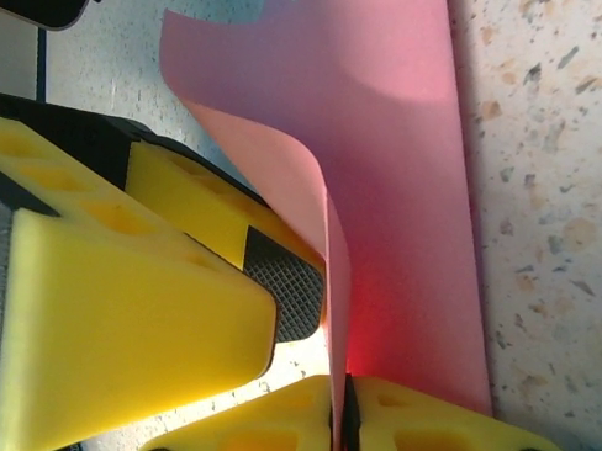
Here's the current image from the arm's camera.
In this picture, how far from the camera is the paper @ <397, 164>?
91 millimetres

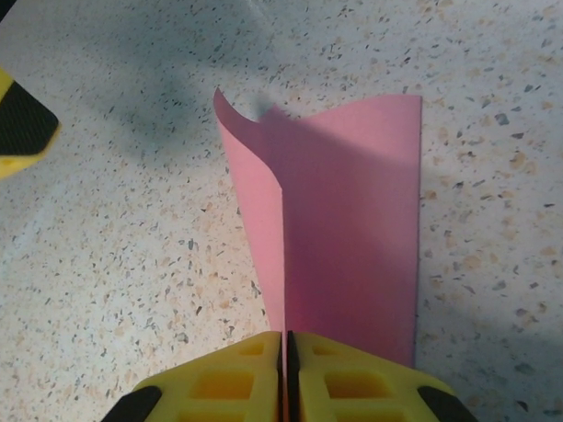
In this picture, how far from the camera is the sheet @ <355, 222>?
123 millimetres

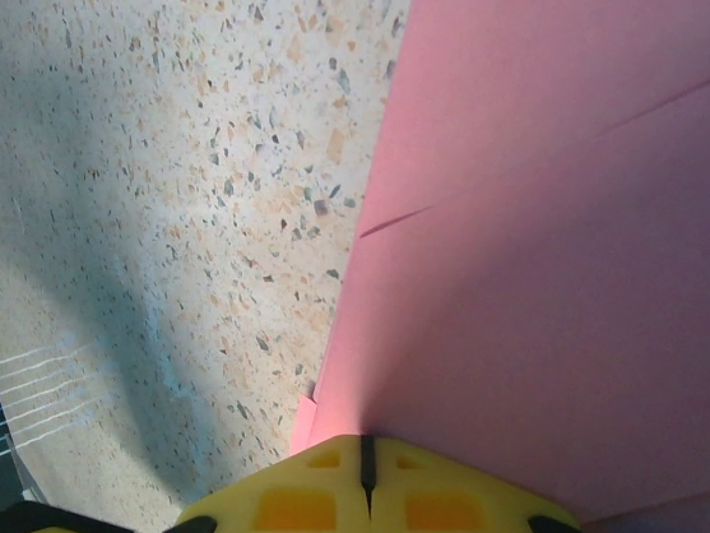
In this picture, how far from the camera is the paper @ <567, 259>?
57 millimetres

